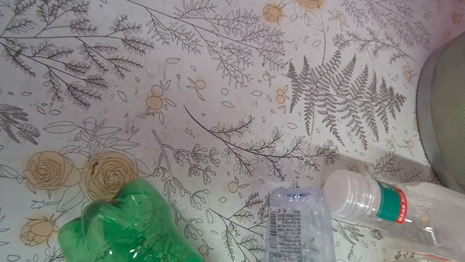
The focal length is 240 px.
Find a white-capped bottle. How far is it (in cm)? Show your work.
Location: (453, 226)
Endpoints: (422, 252), (440, 185)
Size in the image = sqrt((440 - 422)^2 + (252 - 185)^2) = 69 px
Real size: about 5.7 cm
Distance = focal length * real size / size in the image = 240 * 5.7 / 69 = 19.8 cm
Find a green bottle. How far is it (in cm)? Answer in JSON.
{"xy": [122, 244], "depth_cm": 13.7}
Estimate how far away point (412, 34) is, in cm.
30.0
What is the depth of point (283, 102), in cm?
23.5
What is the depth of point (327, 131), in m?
0.247
